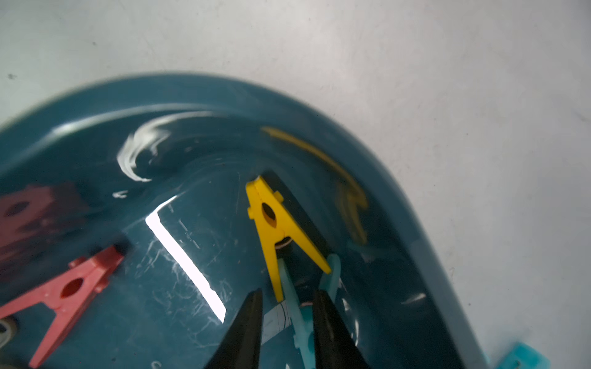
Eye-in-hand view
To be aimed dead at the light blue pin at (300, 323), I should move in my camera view down.
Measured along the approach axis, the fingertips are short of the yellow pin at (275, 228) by 0.7 inches.
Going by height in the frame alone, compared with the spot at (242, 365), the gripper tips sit higher.
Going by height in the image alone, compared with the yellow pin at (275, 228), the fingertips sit lower.
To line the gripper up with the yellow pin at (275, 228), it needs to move 0.3 inches left.
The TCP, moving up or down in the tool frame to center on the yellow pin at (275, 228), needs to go 1.0 inches up.
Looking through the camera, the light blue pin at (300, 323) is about 4.1 inches away.
